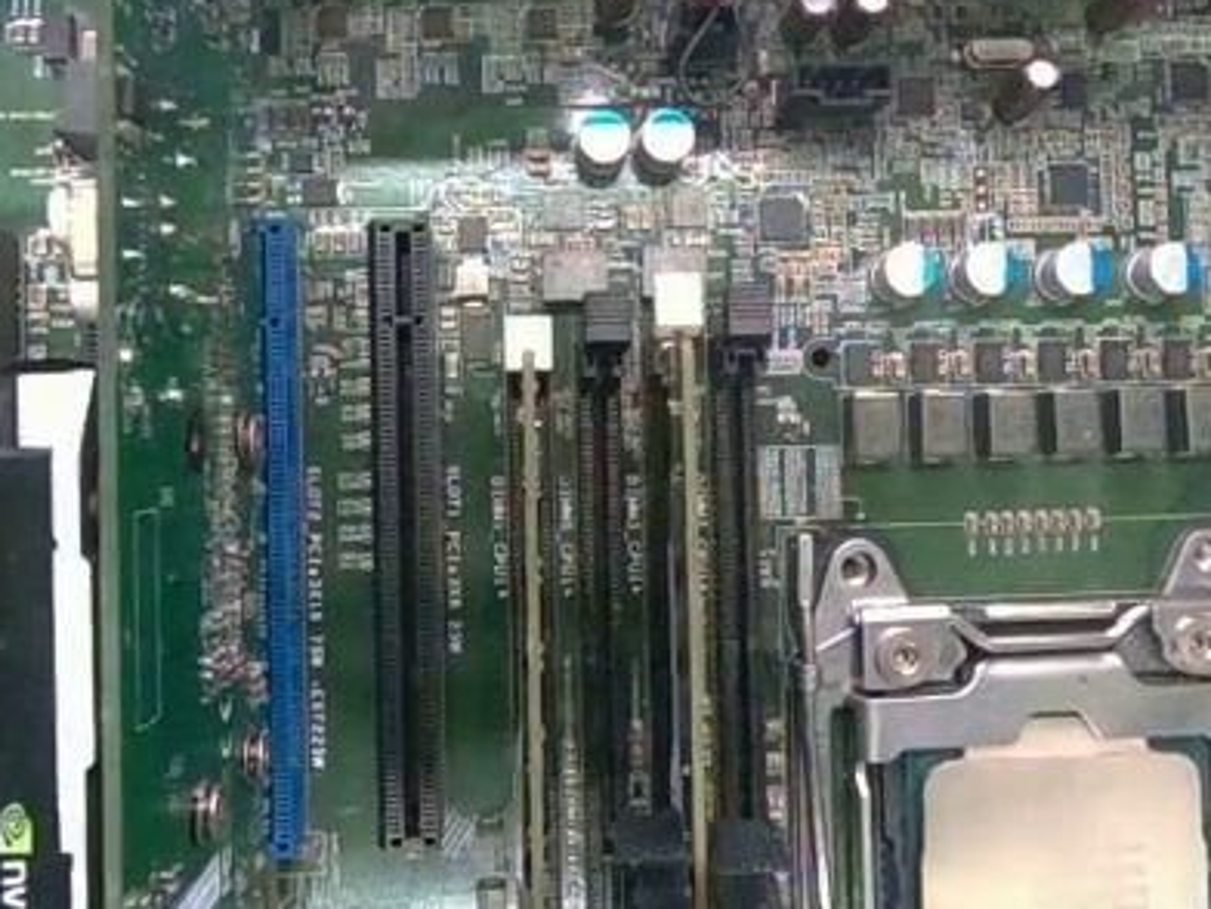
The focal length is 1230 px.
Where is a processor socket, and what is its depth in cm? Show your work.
Pixel: (1058, 811)
Edges: (922, 854), (1209, 861)
Size in pixels = sqrt((1209 - 922)**2 + (861 - 854)**2) = 287 px
Actual size ~ 4.4 cm
Distance = focal length * actual size / size in pixels = 1230 * 4.4 / 287 = 18.9 cm
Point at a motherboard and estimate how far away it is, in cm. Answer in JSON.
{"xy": [437, 100], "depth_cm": 18.6}
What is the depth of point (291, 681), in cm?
17.7
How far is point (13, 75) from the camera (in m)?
0.182
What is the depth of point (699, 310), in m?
0.170
